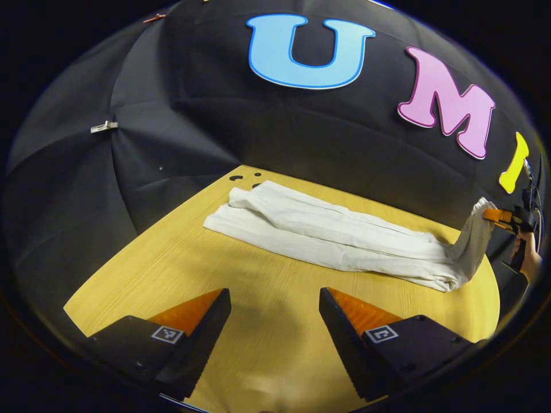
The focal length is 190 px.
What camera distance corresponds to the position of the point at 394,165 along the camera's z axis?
1.470ft

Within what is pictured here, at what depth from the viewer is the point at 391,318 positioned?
7.8 cm

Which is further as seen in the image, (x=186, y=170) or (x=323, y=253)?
(x=186, y=170)

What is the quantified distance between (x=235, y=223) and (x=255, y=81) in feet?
1.423

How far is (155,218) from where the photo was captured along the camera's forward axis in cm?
66.0

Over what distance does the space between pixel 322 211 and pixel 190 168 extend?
51.4 centimetres

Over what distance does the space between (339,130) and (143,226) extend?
843mm

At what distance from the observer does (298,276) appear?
0.980 feet

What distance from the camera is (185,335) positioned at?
66 mm

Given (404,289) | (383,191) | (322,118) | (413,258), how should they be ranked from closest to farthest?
(404,289)
(413,258)
(322,118)
(383,191)

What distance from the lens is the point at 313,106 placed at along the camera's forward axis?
16.08 inches

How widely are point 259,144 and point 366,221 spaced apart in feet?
1.389

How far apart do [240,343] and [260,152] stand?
0.589m

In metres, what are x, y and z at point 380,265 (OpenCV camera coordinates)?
(0.220, 0.140, 0.322)

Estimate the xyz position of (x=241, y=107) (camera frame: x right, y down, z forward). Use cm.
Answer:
(-10.1, -33.7, 47.0)

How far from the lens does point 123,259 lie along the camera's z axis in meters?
0.251

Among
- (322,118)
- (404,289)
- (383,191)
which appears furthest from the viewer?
(383,191)

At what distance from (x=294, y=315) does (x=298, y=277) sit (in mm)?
82

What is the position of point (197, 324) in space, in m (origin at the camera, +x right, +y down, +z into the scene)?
(-0.048, 0.082, 0.084)

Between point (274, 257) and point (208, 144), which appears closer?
point (274, 257)

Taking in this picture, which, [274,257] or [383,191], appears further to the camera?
[383,191]

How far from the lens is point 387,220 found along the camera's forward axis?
0.482 metres

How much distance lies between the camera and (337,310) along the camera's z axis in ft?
0.340
